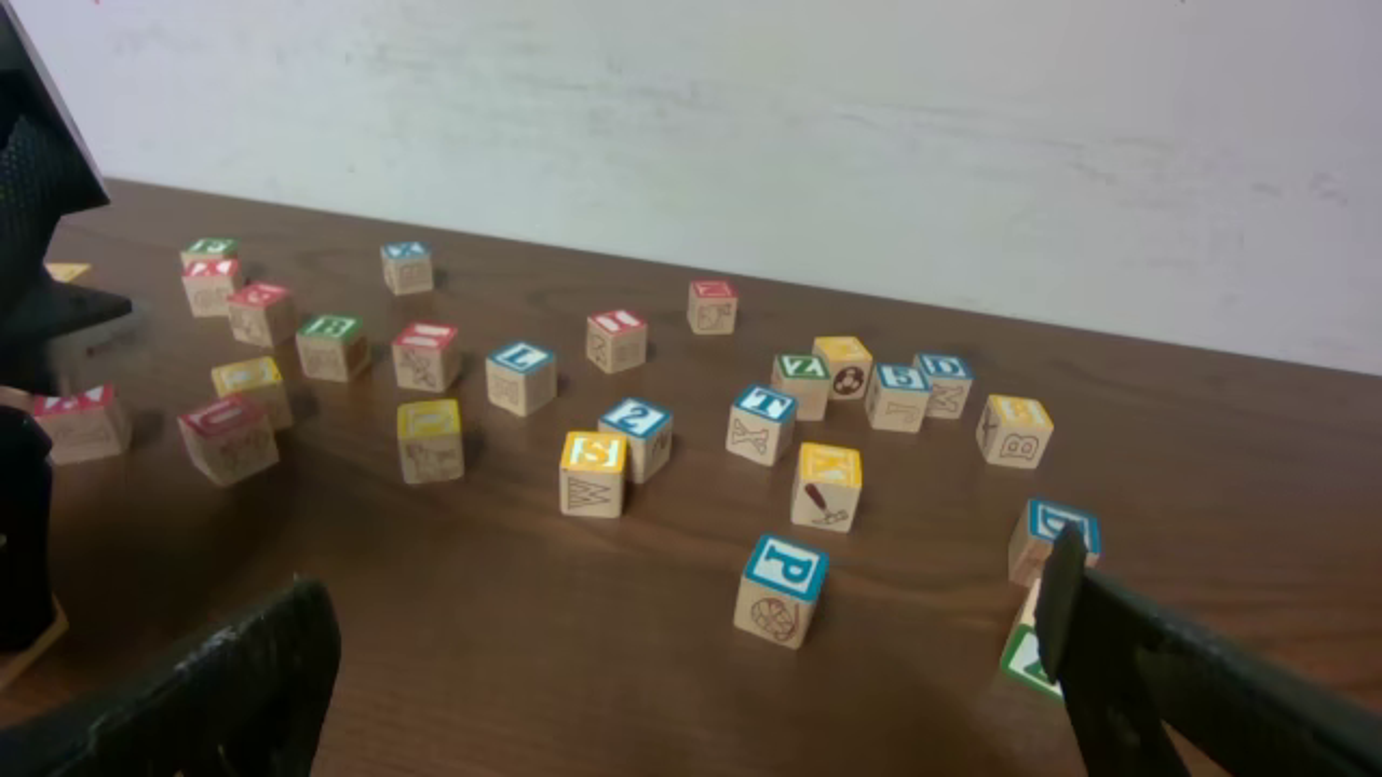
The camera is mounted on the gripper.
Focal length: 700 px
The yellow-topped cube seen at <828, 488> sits 341 millimeters from the camera.
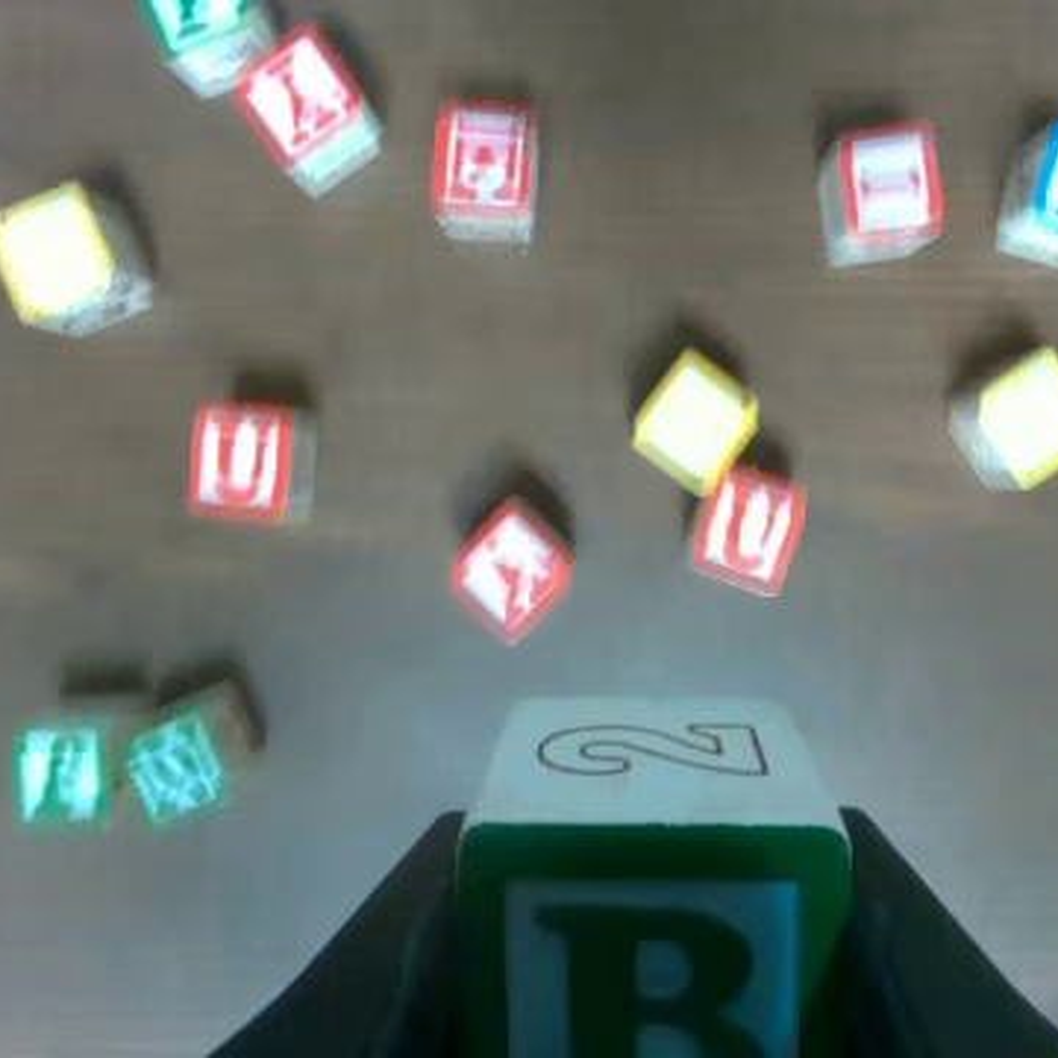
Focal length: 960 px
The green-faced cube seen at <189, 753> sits 304 millimeters from the camera.
